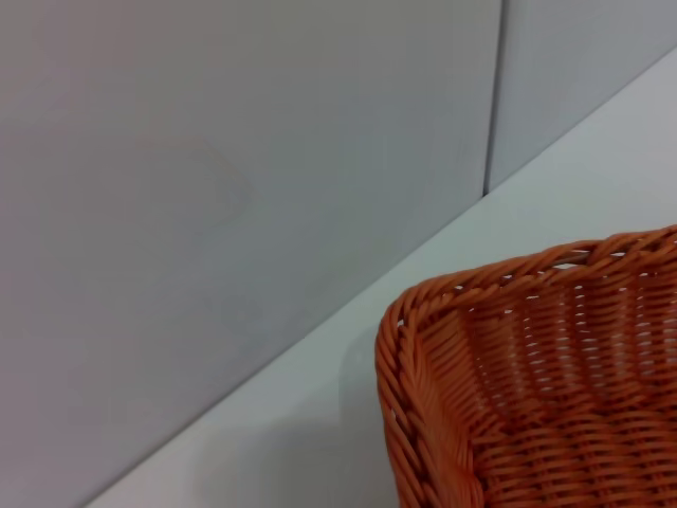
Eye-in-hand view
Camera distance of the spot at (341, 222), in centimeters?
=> Depth: 33 cm.
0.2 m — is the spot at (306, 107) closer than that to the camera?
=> no
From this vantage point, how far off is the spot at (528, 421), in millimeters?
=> Looks like 315 mm.
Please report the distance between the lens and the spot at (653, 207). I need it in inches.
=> Depth: 15 in.
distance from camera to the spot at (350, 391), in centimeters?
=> 36 cm, roughly.
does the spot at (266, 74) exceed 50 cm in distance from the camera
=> no
